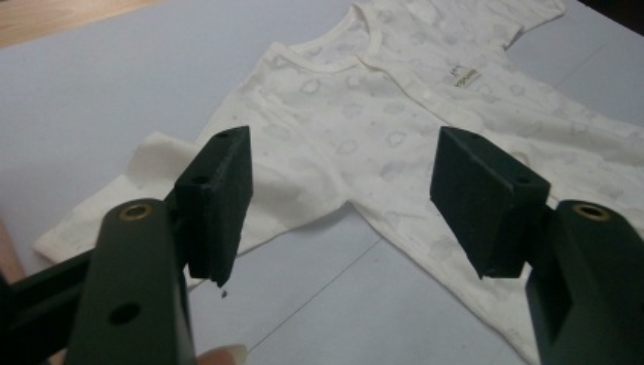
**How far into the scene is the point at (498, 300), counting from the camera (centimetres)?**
Around 20.3 cm.

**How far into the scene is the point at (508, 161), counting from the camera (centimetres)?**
Around 8.7 cm.

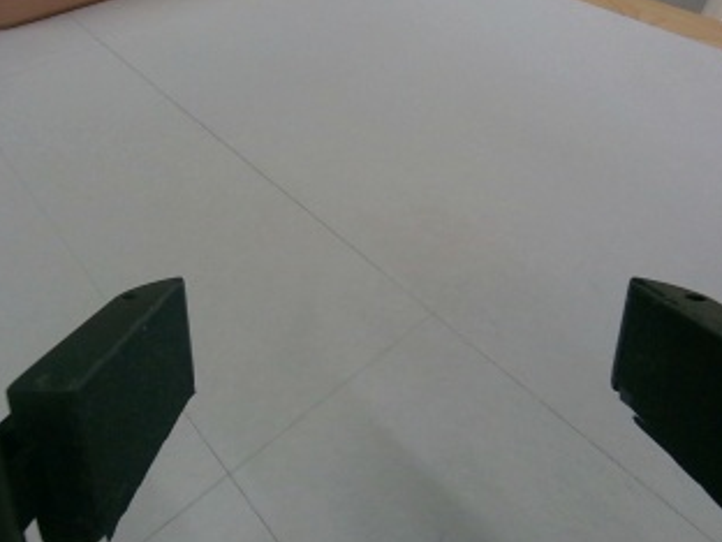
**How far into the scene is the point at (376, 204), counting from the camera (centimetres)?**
Around 23.4 cm.

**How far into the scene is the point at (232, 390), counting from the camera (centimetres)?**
Around 17.3 cm.

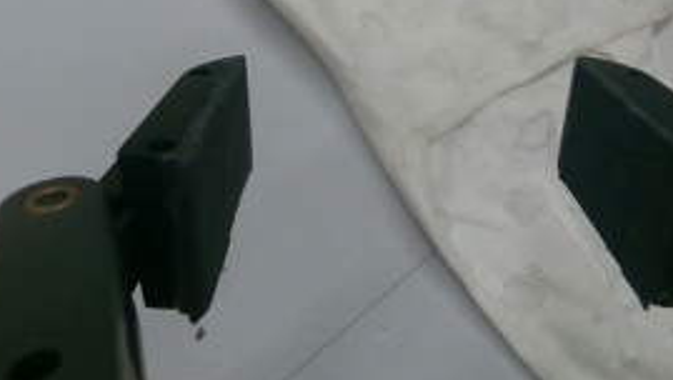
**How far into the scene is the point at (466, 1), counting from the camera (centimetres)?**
Around 22.5 cm.

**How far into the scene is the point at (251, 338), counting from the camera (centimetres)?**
Around 17.1 cm.

